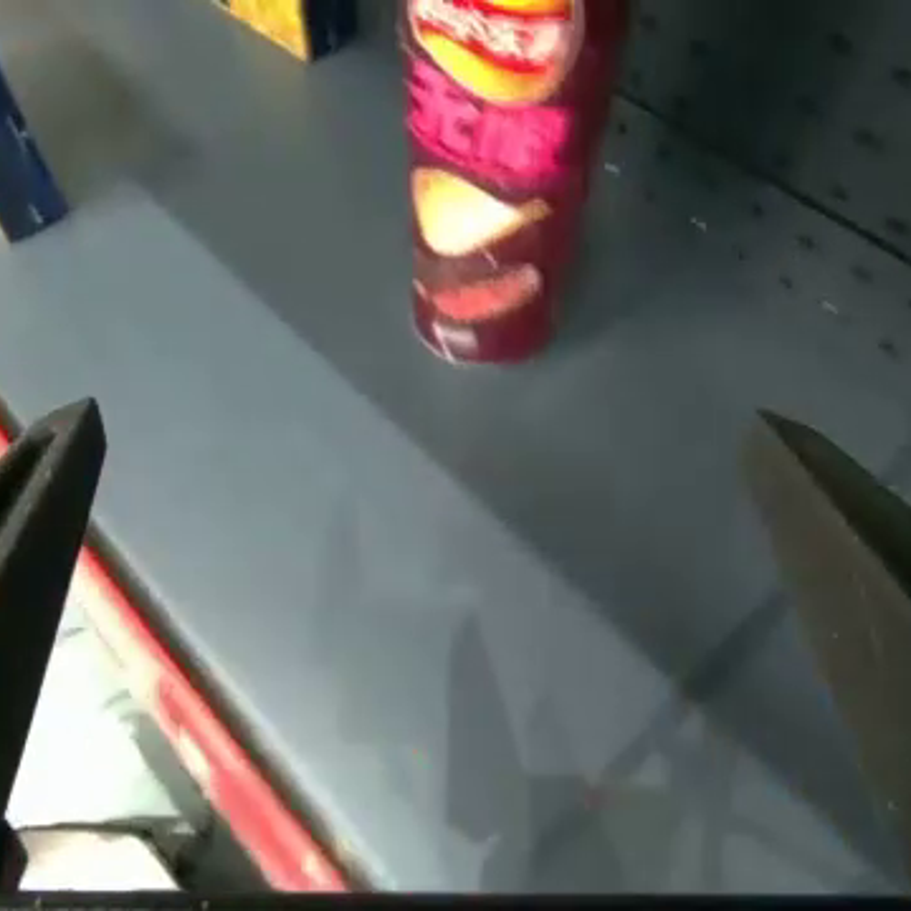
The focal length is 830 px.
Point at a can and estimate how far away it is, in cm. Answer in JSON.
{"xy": [509, 59], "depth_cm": 24.2}
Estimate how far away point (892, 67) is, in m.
0.28
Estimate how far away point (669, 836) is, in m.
0.28
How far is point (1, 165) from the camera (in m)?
0.39
